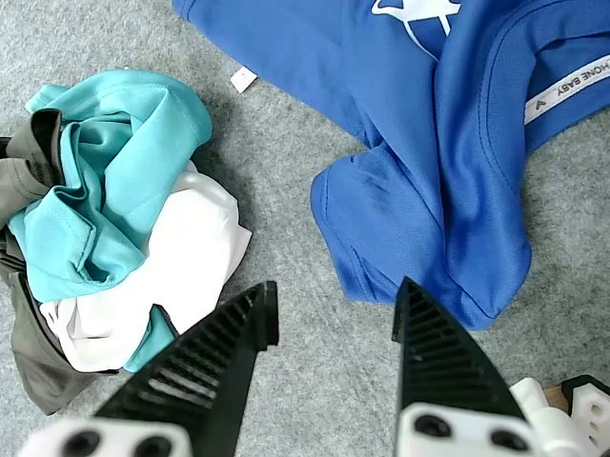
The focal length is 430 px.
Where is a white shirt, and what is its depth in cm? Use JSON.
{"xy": [180, 266], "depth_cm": 33.1}
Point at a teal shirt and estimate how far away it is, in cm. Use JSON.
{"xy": [114, 162], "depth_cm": 31.6}
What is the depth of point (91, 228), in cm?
32.0
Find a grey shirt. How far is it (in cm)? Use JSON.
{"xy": [30, 351], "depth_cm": 37.5}
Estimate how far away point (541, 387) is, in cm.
25.9
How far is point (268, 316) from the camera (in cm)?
12.4
